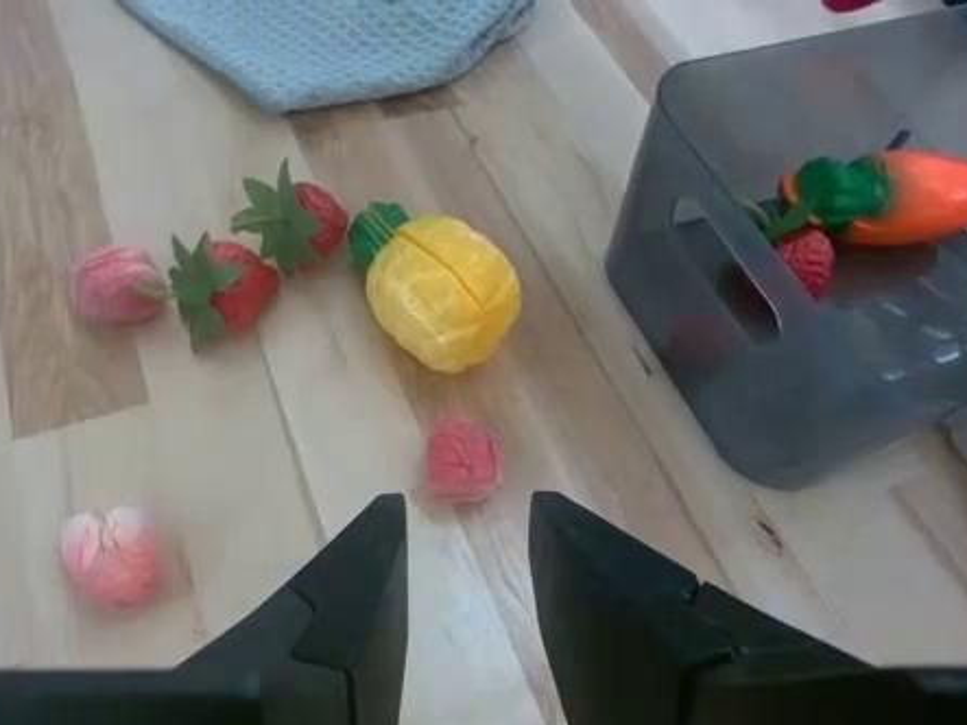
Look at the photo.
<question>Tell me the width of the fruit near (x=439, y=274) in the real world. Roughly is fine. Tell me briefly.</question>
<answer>Maybe 46 mm.</answer>
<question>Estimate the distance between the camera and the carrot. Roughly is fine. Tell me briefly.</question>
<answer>288 mm or so.</answer>
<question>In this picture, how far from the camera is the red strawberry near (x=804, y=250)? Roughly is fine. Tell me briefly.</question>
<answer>I'd estimate 277 mm.</answer>
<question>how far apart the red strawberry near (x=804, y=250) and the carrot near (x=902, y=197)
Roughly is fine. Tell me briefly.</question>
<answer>About 54 mm.</answer>
